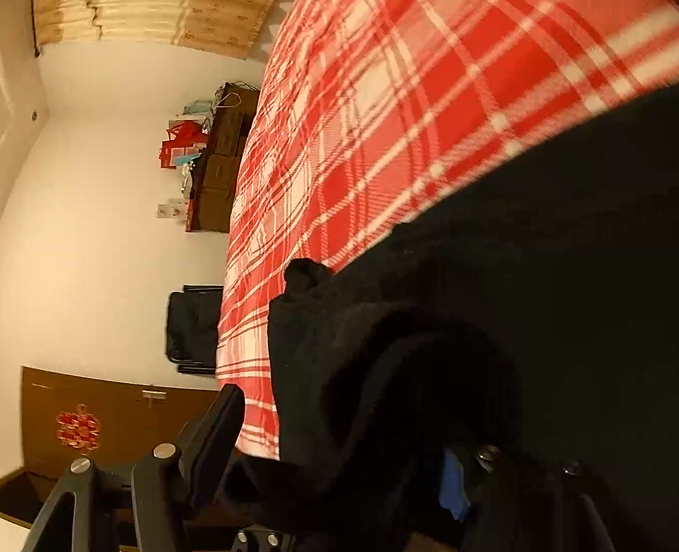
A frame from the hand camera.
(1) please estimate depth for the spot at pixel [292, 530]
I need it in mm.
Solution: It's 79 mm away.
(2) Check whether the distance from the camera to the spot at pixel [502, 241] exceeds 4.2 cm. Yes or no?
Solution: Yes.
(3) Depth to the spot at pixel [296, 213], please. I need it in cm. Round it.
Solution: Approximately 35 cm.
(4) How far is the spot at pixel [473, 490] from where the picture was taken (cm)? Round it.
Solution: 6 cm from the camera.
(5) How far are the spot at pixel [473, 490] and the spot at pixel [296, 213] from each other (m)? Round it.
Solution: That's roughly 0.33 m.
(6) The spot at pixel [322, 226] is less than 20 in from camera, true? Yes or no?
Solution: Yes.
